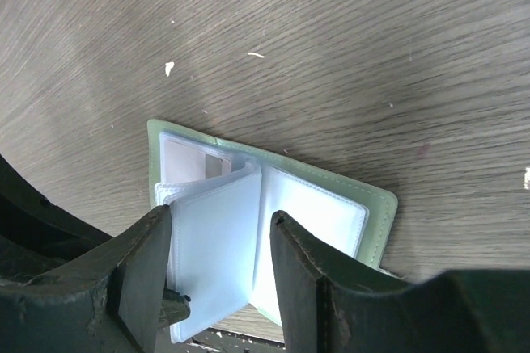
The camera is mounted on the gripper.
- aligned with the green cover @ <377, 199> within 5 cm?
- no
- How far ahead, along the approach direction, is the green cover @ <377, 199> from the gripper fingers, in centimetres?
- about 1.2 cm
